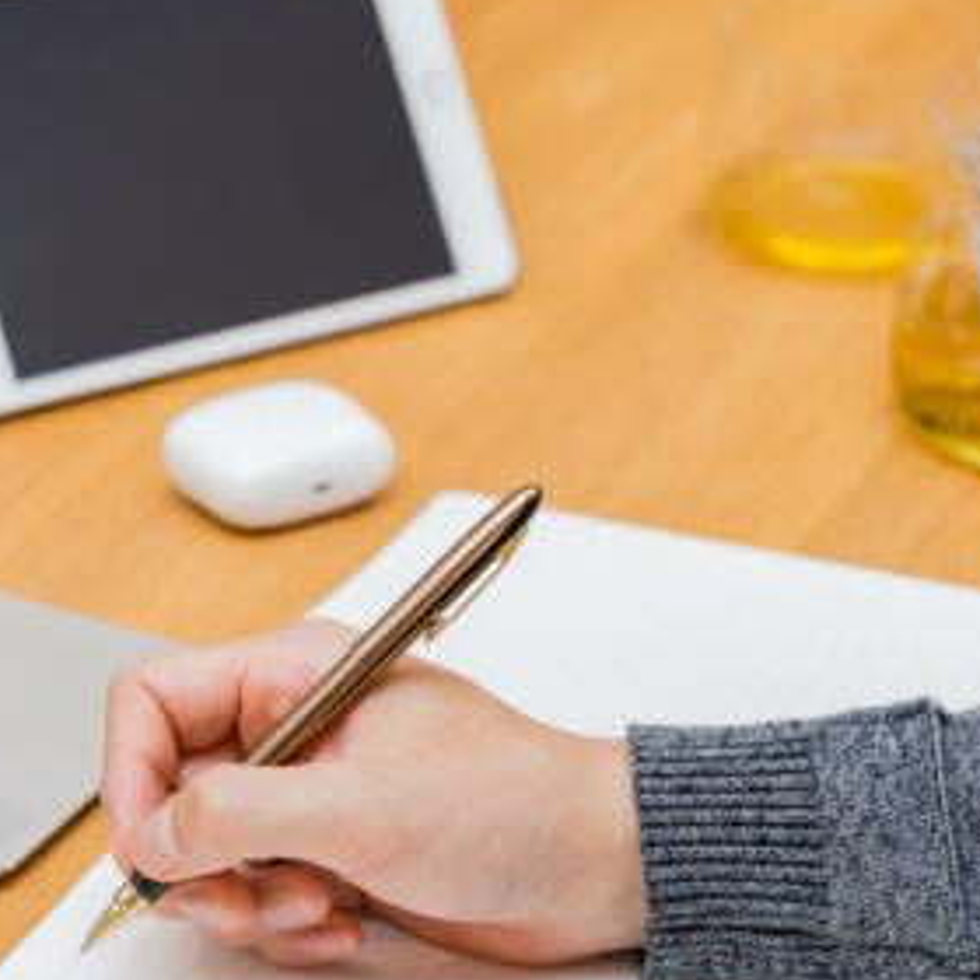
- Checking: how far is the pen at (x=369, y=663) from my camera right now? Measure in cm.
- Depth: 92.7 centimeters.
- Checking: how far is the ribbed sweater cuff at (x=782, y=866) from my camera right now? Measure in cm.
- Depth: 91.6 centimeters.
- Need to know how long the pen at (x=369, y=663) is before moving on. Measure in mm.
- I'd guess 141 millimeters.
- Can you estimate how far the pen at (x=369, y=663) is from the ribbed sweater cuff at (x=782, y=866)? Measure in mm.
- Close to 100 millimeters.
